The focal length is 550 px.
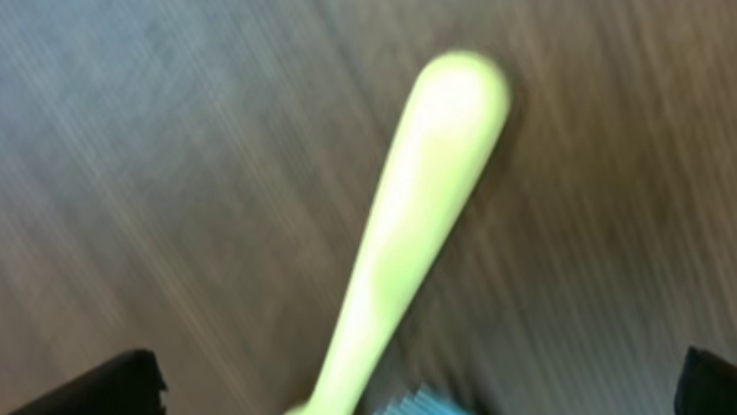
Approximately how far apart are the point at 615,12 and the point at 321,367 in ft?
0.412

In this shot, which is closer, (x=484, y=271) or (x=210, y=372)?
(x=484, y=271)

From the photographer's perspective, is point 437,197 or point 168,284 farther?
point 168,284

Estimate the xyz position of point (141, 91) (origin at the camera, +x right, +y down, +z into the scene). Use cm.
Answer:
(-6.1, -3.1, 15.2)

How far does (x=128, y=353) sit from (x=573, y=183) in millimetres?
102

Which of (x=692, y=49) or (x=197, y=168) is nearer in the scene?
(x=692, y=49)

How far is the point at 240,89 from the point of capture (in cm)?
14.5

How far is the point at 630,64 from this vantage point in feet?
0.392

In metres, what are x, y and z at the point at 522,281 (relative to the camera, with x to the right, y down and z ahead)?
(0.041, 0.020, 0.143)

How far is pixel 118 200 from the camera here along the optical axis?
0.542ft

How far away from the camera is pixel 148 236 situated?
0.166 meters

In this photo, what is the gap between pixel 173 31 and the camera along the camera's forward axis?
0.473 feet

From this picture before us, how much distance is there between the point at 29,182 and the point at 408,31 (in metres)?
0.122

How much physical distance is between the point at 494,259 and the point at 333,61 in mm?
66

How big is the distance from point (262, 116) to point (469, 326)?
0.261 feet

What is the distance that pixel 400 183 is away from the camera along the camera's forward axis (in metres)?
0.136

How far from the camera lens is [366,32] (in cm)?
13.2

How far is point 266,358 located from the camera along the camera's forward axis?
0.170m

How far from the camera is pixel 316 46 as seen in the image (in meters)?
0.136

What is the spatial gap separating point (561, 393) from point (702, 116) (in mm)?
83

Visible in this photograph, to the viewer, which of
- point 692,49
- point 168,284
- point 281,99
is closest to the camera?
point 692,49

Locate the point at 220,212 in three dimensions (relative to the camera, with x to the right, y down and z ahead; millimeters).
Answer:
(-41, 1, 158)

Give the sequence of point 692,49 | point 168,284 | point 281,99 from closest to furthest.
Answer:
point 692,49 → point 281,99 → point 168,284
